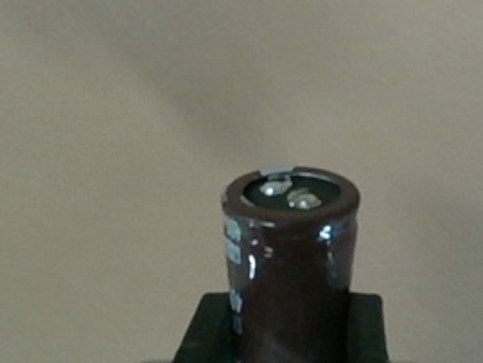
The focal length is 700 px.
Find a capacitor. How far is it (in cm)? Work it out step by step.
Position in the image: (289, 313)
Opposite edges: (234, 317), (347, 317)
Apparent span = 347 - 234 = 113 px
True span ≈ 2.4 cm
Distance = focal length * true span / apparent span = 700 * 2.4 / 113 = 14.9 cm
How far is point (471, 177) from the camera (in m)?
0.253
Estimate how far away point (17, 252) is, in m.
0.301
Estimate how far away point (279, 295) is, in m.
0.140
